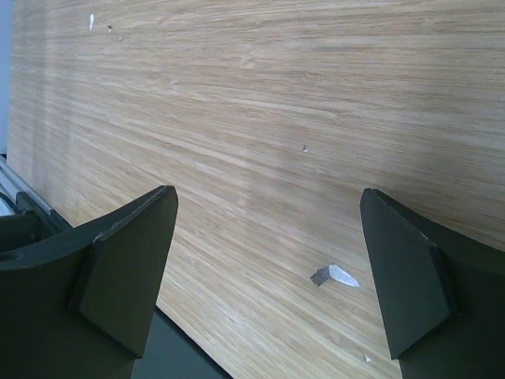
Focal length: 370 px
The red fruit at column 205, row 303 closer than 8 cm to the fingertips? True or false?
not found
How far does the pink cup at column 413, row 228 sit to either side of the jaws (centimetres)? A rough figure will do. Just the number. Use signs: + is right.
not in the image
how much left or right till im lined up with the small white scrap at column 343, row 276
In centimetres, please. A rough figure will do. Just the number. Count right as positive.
4
